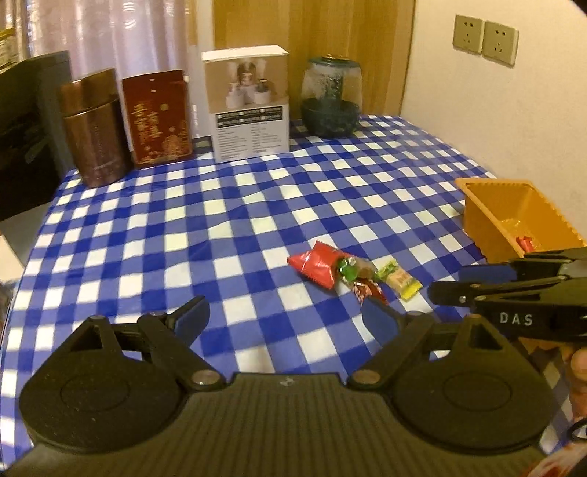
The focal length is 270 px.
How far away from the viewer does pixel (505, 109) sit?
~388 mm
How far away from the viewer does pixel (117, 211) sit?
~348 mm
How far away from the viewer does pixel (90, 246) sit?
~292 mm
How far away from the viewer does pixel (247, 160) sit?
~458 mm
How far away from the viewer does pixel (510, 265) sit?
~158 mm
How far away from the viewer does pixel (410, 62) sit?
~588 mm
